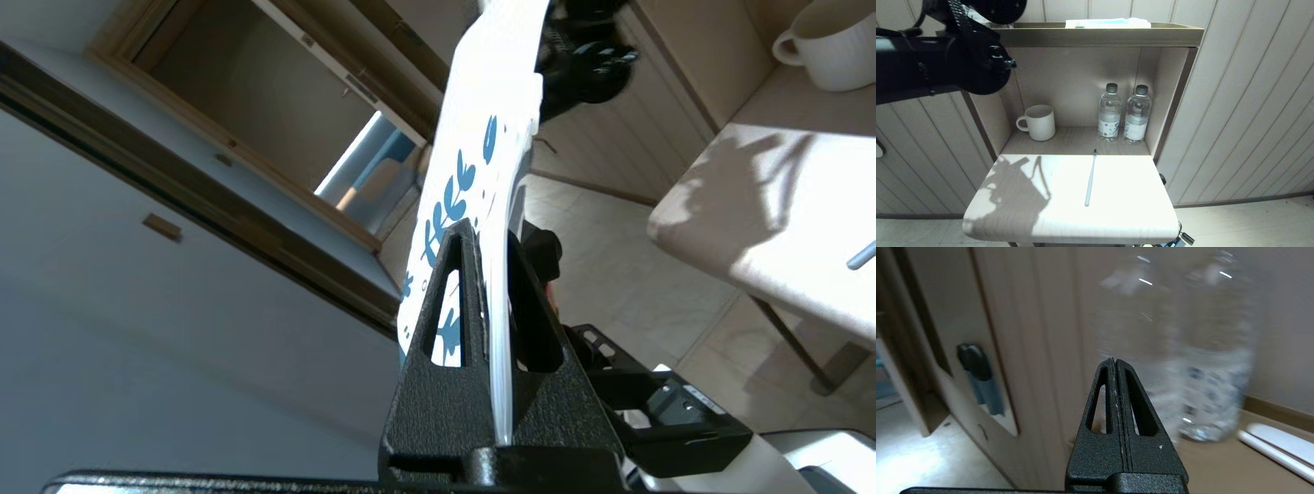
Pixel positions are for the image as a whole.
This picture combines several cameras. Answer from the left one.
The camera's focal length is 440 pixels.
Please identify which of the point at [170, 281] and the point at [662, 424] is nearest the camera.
The point at [662, 424]
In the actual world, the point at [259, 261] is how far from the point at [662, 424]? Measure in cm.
134.3 cm
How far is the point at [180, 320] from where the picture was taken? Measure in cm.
87.9 cm
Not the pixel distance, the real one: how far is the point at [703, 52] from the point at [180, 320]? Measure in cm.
101.6 cm
